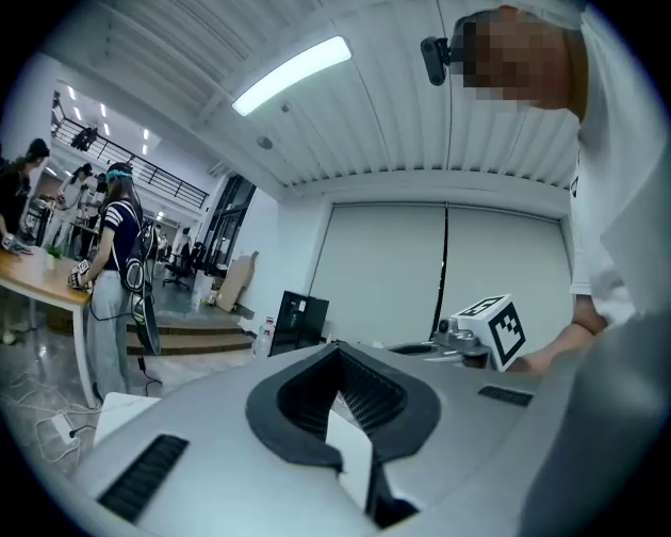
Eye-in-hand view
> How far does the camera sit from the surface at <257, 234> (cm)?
320.4 cm
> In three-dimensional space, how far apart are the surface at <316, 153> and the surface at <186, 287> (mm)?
4115 mm
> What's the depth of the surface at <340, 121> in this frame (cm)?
141.5 cm
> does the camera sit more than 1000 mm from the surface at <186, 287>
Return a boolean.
True
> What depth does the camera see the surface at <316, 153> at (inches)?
78.4 in
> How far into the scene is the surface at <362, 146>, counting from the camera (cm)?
171.1 cm
